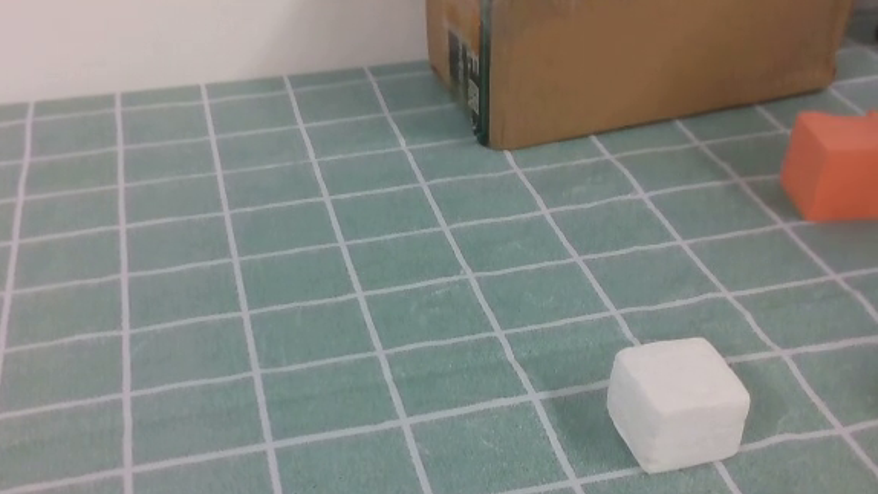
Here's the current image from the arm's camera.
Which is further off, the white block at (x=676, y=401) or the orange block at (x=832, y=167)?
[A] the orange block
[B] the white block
A
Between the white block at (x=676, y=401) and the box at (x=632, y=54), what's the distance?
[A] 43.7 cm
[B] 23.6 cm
B
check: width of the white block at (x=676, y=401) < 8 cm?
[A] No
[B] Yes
B
